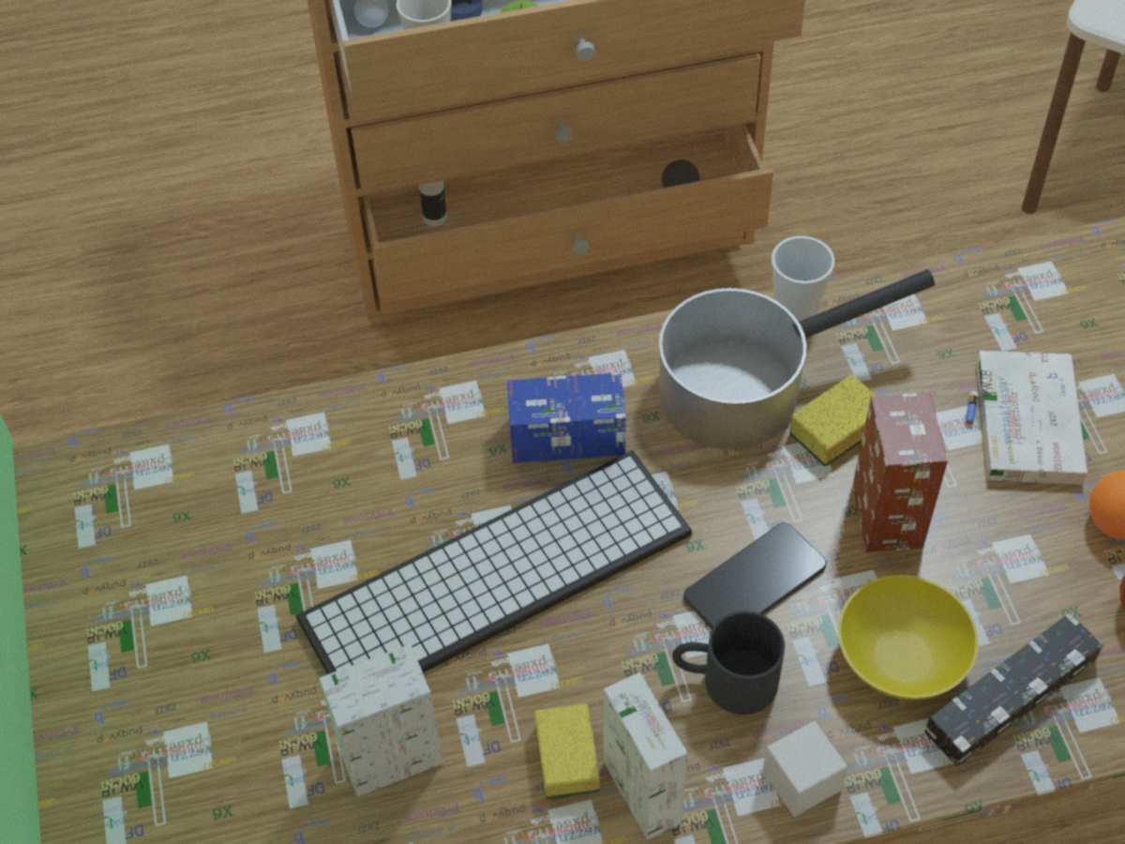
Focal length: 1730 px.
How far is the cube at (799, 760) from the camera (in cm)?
175.4
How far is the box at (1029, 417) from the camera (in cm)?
203.0
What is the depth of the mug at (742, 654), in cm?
183.8
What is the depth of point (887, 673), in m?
1.851
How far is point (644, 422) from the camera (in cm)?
205.9
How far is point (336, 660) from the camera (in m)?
1.860
